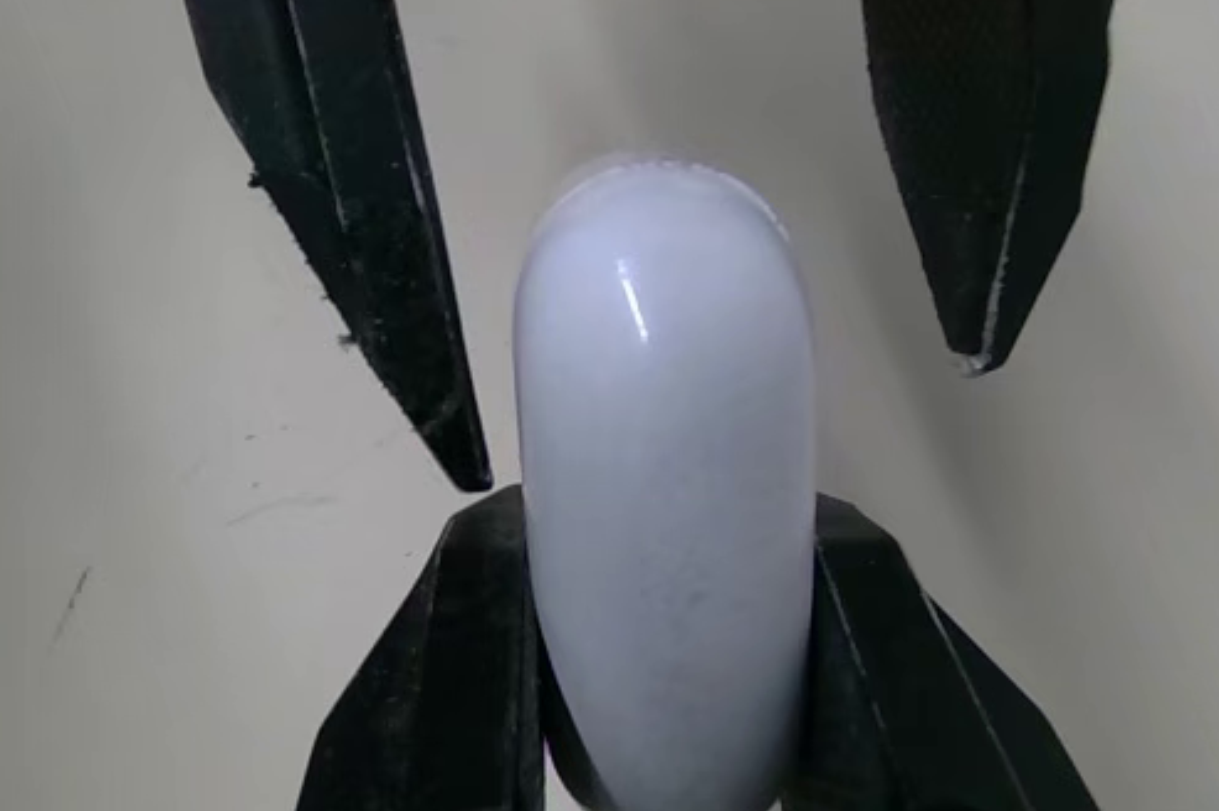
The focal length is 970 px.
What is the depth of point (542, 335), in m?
0.07
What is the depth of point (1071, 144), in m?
0.08
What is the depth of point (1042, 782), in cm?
6.0
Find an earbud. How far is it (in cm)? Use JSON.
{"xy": [663, 342], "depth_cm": 6.1}
